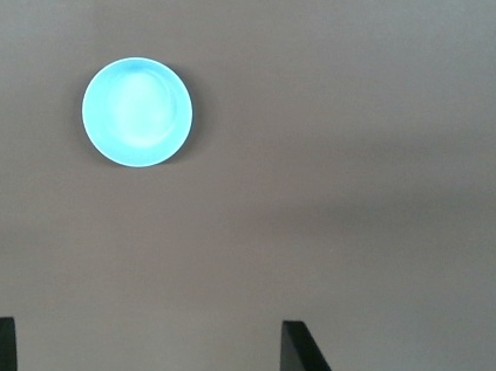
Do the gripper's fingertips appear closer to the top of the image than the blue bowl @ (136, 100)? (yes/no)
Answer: no
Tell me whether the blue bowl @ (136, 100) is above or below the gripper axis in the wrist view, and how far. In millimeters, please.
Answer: up by 93 millimetres
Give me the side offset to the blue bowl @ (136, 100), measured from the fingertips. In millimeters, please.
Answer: left by 39 millimetres
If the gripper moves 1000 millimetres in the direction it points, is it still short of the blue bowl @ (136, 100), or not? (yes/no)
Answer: no
